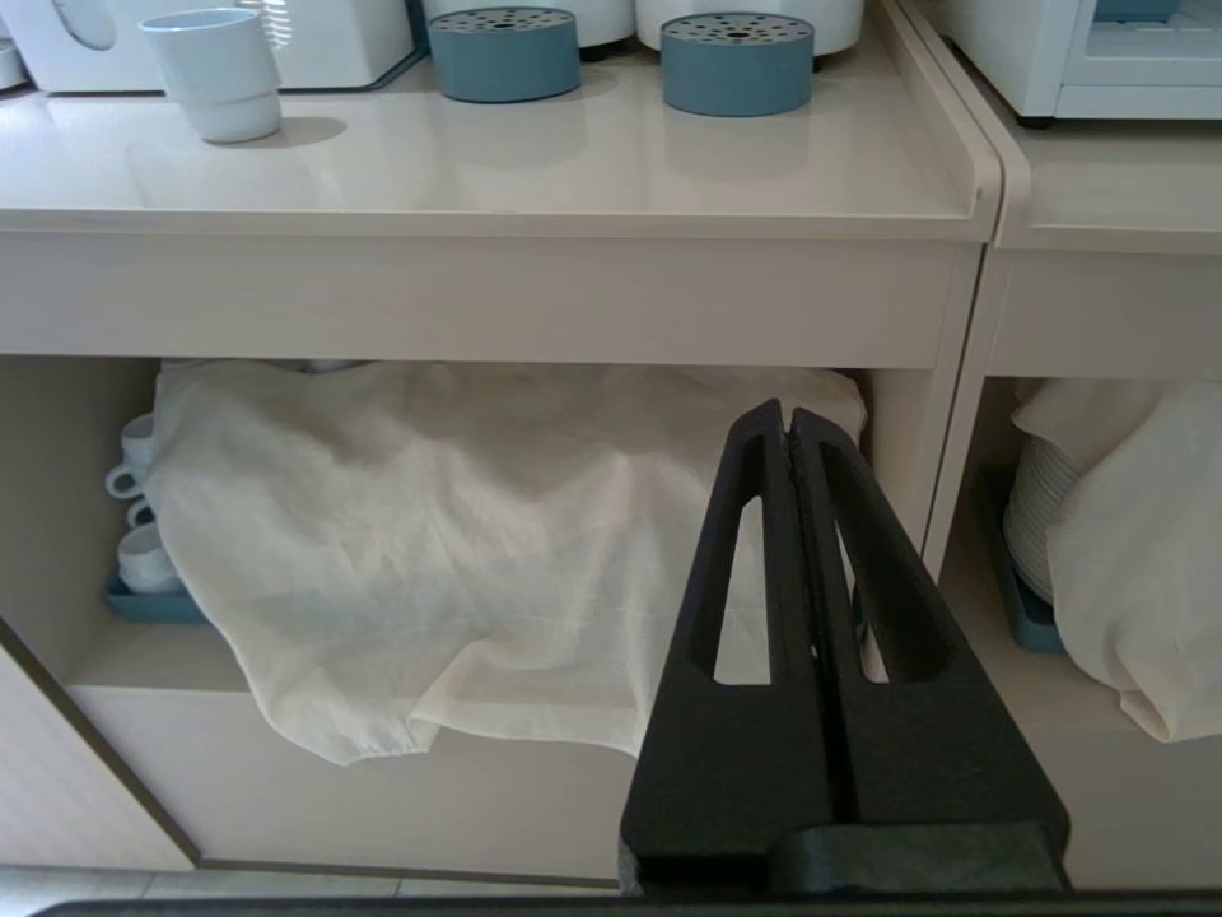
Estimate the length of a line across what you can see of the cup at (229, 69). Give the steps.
Actual size ≈ 7.3 cm
Endpoints: (166, 90), (273, 56)
Size in the image = sqrt((273 - 166)^2 + (90 - 56)^2) = 112 px
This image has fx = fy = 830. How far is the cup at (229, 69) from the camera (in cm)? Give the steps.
Depth = focal length * actual size / size in the image = 830 * 7.3 / 112 = 54.1 cm
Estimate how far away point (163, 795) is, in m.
0.953
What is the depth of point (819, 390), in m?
0.800
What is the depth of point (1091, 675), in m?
0.802
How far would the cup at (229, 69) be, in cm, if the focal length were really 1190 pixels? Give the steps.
Depth = focal length * actual size / size in the image = 1190 * 7.3 / 112 = 77.6 cm
